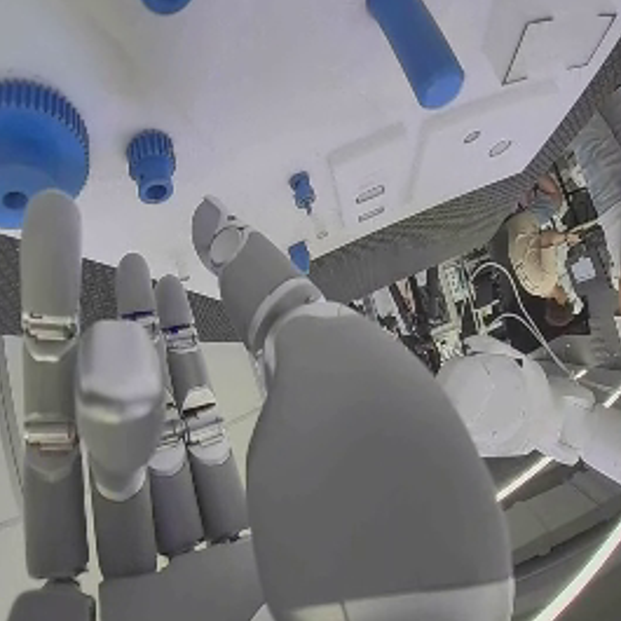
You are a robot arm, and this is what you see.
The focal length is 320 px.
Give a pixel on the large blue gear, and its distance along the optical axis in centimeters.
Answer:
15,148, 7.3 cm
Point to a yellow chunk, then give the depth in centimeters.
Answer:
There isn't a yellow chunk in this view.
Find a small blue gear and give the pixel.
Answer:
151,158
